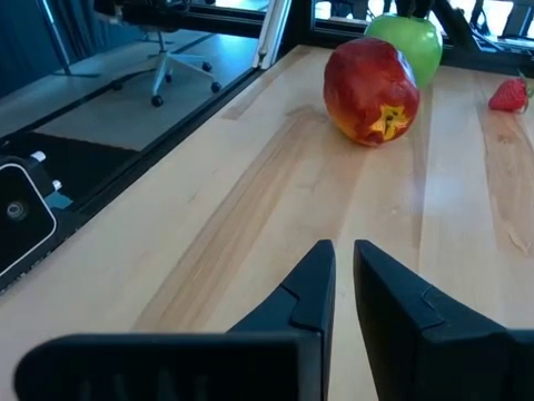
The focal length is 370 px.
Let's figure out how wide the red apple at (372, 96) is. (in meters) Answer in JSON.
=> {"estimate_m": 0.068}
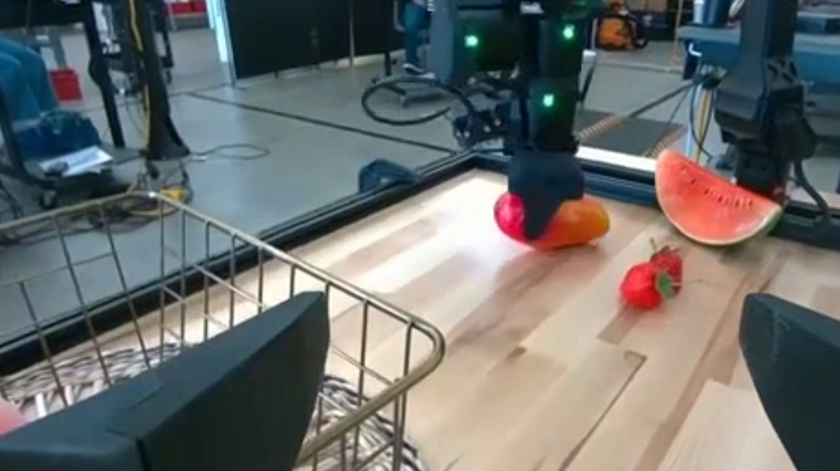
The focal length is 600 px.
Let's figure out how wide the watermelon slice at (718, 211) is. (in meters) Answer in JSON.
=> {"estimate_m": 0.071}
